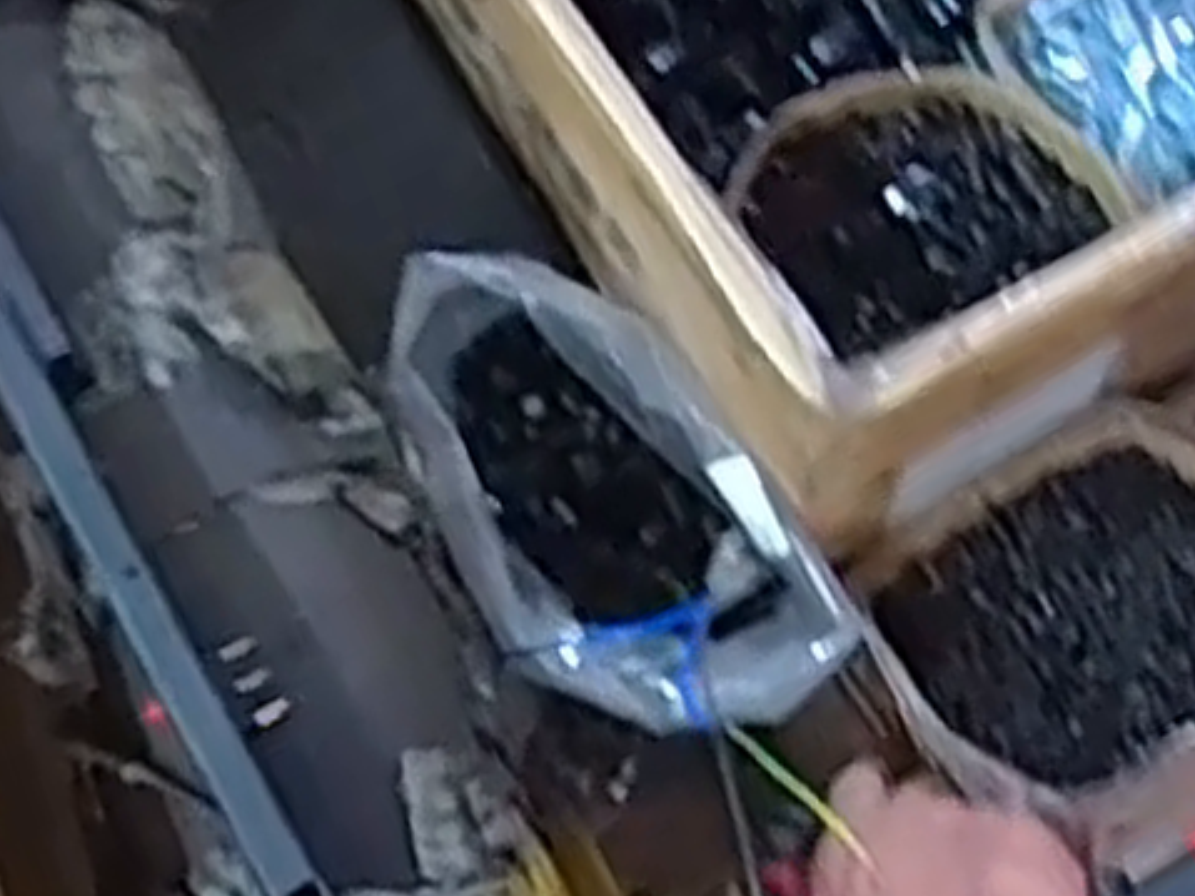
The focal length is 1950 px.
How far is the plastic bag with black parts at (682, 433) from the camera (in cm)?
76.1
